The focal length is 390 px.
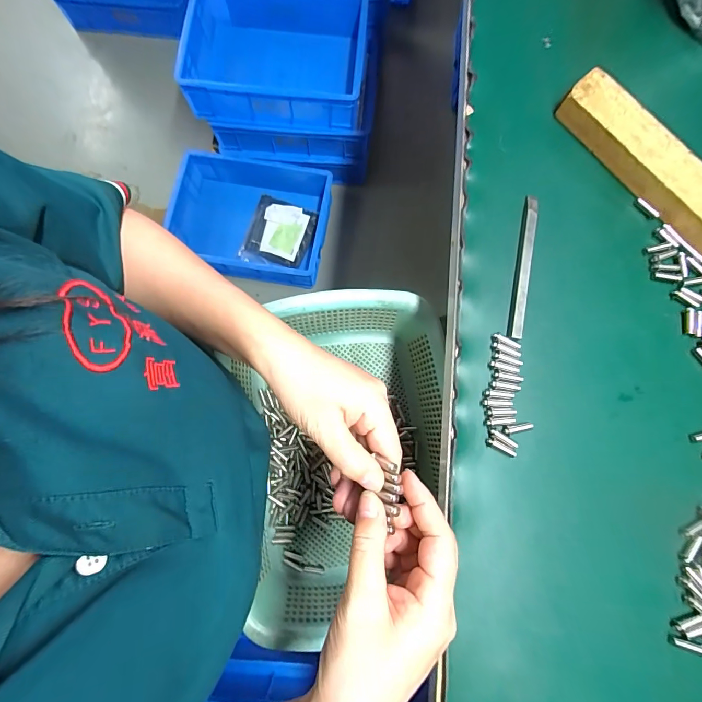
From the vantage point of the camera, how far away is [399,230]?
1.157 metres

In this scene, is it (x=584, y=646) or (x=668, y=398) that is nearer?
(x=584, y=646)

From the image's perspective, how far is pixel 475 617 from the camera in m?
0.257

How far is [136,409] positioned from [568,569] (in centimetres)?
29.0

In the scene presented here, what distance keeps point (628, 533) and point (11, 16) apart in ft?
6.945

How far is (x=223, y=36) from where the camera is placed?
1012 mm

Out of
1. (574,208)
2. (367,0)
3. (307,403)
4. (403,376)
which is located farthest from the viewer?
(367,0)

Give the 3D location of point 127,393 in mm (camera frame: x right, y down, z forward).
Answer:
(-107, 20, 185)

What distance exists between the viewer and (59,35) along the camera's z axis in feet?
4.200

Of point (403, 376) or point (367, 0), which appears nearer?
point (403, 376)

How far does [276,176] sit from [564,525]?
108.1 centimetres

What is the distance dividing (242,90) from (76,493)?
36.66 inches

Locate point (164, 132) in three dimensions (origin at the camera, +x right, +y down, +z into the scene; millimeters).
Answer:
(-695, -816, 1440)

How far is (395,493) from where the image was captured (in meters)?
0.234

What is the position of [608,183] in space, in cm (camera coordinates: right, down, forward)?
(21.6, -14.1, 32.5)

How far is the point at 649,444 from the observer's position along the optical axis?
0.921 feet

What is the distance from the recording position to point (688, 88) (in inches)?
14.24

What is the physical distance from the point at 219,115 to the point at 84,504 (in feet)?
3.309

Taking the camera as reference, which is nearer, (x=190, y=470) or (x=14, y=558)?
(x=14, y=558)

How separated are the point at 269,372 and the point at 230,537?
96 mm

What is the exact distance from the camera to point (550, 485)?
0.271 meters

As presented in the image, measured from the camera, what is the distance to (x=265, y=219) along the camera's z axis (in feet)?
3.533

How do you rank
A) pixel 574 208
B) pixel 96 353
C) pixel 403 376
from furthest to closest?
pixel 403 376
pixel 574 208
pixel 96 353
